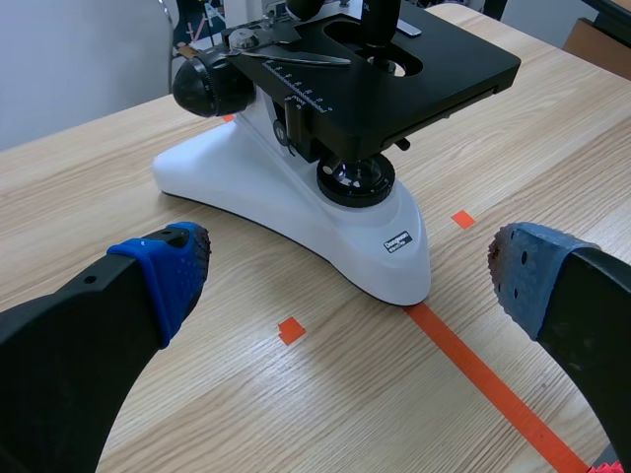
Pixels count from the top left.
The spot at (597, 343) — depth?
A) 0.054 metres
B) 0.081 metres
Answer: B
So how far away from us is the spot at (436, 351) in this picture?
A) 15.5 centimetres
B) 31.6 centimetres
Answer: B
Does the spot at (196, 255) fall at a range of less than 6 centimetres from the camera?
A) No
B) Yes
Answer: A
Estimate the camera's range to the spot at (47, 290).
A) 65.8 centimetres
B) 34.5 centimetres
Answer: B
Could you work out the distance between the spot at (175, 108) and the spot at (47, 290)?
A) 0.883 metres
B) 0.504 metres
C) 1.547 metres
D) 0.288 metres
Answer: D
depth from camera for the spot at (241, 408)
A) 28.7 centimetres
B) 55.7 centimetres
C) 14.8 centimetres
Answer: A
